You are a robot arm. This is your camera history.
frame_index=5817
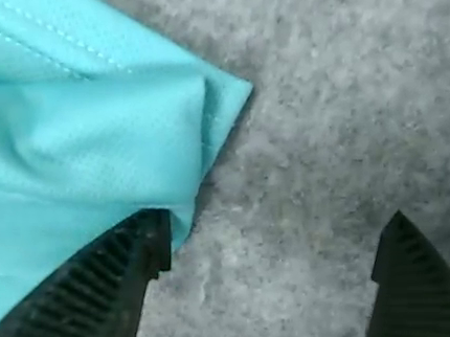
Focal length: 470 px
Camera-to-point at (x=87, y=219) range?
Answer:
Somewhere near 11.6 centimetres.
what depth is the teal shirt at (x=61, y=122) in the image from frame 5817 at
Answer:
Approximately 10.3 centimetres.
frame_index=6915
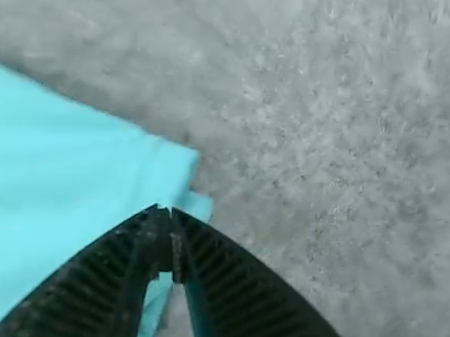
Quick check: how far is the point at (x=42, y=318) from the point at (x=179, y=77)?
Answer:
I get 10.9 centimetres.
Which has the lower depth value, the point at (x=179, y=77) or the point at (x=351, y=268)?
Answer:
The point at (x=179, y=77).
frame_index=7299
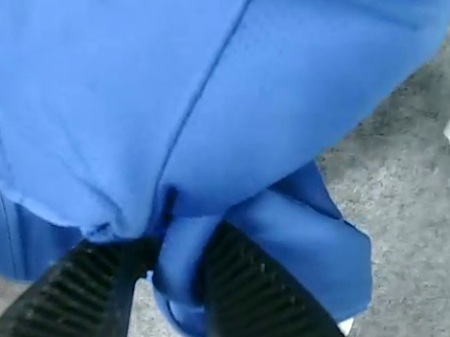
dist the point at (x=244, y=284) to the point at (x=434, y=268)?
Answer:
Looks like 16.5 centimetres.
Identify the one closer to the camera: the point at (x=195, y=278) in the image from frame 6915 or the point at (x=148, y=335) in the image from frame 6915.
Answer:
Looks like the point at (x=195, y=278) in the image from frame 6915.
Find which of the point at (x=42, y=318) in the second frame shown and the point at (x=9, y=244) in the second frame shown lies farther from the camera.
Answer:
The point at (x=9, y=244) in the second frame shown, I'd say.
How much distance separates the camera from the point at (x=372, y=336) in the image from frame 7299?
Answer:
It's 26.2 centimetres away.
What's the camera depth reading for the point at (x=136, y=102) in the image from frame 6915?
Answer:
About 17.4 centimetres from the camera.
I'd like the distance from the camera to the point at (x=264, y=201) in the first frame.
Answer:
Close to 12.2 centimetres.
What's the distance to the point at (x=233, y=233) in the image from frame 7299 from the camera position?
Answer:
About 12.3 centimetres from the camera.
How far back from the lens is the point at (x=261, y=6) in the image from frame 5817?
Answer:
10.4 centimetres or so.
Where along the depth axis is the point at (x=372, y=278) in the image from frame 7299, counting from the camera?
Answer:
Maybe 24.0 centimetres.
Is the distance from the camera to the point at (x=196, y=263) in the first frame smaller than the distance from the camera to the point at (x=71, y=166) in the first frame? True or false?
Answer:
false
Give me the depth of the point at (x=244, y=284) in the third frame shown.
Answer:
It's about 10.5 centimetres away.
